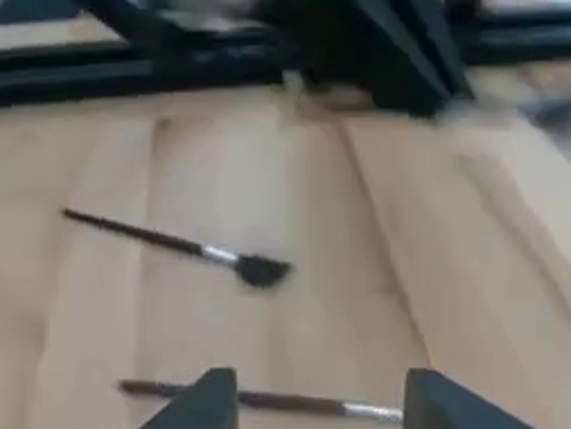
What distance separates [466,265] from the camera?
39.7cm

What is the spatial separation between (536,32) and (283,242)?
33.2cm

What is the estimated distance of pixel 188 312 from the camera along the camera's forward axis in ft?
1.218

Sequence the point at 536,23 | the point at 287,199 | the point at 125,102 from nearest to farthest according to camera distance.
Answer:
the point at 287,199 < the point at 125,102 < the point at 536,23

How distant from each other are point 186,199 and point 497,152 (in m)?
0.208

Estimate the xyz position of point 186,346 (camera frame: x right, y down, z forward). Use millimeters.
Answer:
(-49, 64, 351)

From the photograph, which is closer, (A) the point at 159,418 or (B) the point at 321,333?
(A) the point at 159,418

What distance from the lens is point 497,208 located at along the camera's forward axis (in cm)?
44.1

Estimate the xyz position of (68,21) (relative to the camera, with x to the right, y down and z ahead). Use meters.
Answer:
(-0.200, -0.176, 0.681)

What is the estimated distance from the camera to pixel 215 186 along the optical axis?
18.56 inches

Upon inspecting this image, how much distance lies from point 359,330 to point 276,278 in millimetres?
58

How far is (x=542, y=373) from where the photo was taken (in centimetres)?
33.2

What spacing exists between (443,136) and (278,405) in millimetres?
264

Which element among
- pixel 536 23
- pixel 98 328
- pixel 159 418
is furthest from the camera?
pixel 536 23

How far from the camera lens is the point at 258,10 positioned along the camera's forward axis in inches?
11.93

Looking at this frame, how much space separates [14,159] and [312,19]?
0.290 metres

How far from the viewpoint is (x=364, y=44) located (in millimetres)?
295

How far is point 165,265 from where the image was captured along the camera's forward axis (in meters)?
0.404

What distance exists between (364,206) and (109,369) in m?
0.186

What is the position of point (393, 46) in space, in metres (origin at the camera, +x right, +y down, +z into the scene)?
(0.041, -0.063, 0.286)

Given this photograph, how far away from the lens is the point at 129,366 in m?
0.342

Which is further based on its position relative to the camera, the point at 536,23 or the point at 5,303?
the point at 536,23

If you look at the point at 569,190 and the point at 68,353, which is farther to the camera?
the point at 569,190
